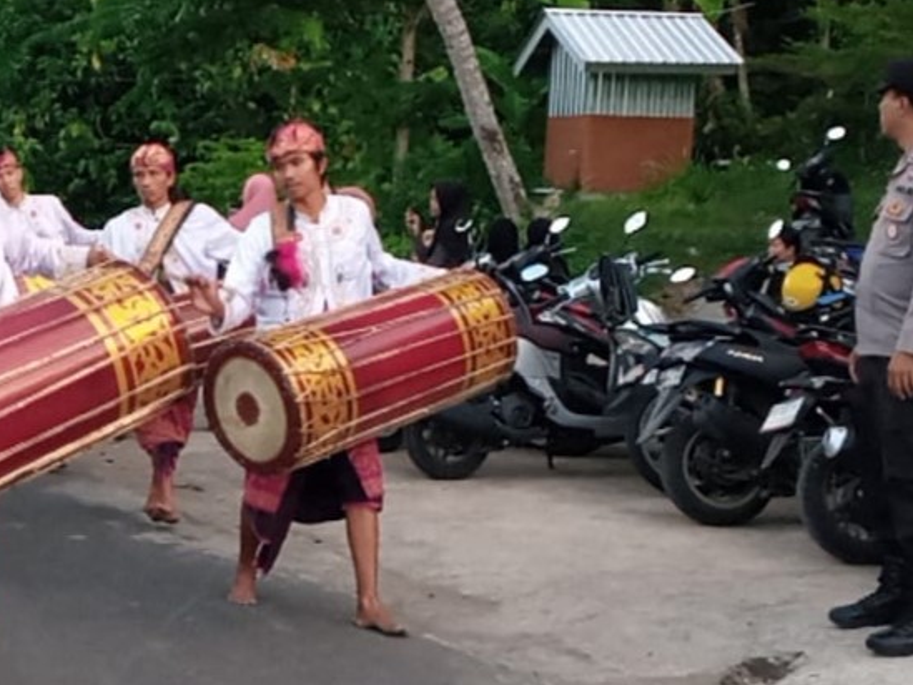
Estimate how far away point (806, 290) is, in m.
7.984
